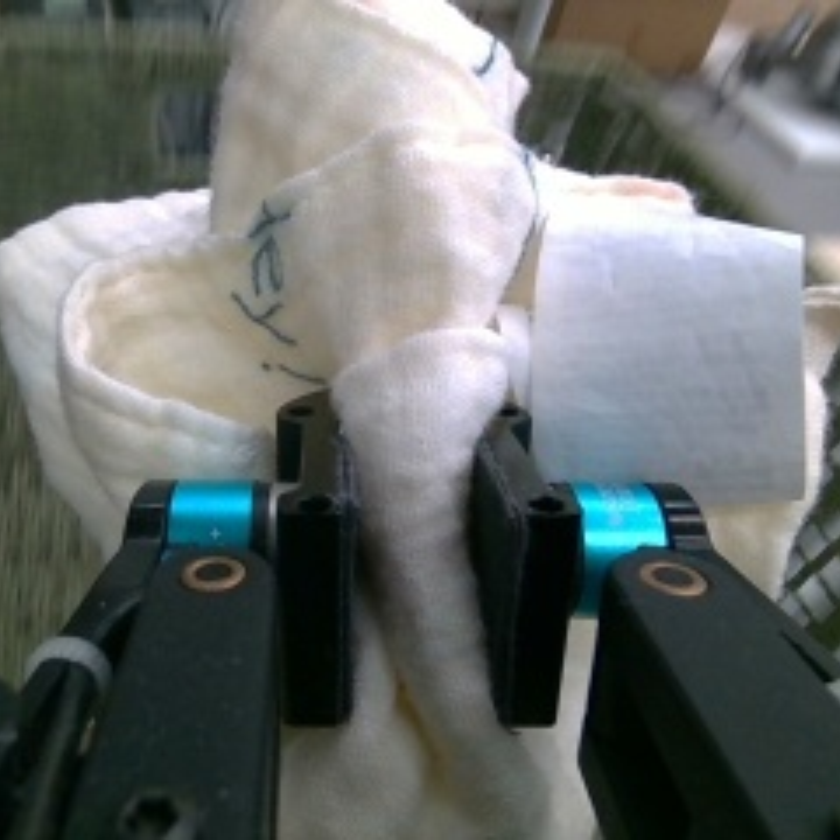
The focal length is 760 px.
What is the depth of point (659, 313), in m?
0.096
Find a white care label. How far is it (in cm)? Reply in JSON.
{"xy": [663, 393], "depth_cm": 9.6}
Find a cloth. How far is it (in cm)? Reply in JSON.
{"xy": [190, 306], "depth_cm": 12.7}
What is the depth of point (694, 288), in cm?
9.6
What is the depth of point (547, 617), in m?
0.079
